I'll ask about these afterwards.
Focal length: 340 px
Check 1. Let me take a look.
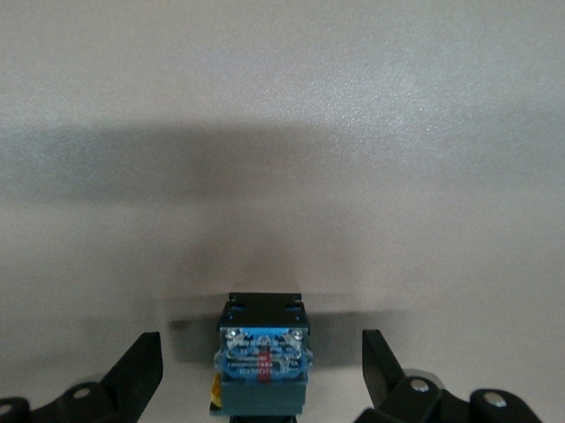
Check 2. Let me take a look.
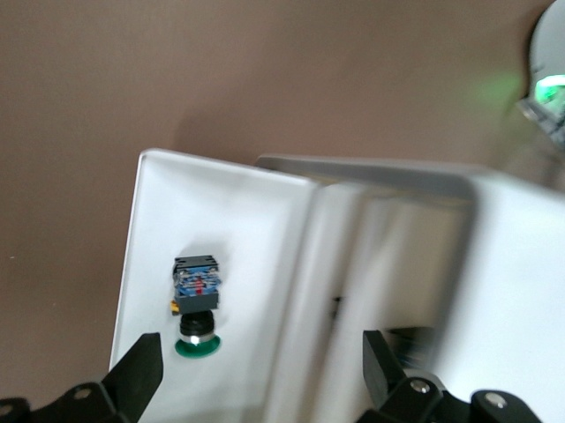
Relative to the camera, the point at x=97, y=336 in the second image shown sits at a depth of 35.2 centimetres.
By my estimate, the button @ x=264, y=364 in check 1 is 12.3 centimetres from the camera.
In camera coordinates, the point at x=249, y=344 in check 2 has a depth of 31.8 centimetres.
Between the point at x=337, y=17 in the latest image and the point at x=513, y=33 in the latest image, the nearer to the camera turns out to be the point at x=337, y=17 in the latest image.
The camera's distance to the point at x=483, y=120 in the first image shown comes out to 13.2 centimetres.
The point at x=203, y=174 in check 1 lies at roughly 13.6 centimetres from the camera.
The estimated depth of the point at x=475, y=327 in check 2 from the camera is 14.4 centimetres.
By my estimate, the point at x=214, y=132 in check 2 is 35.5 centimetres from the camera.
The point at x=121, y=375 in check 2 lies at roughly 11.5 centimetres from the camera.
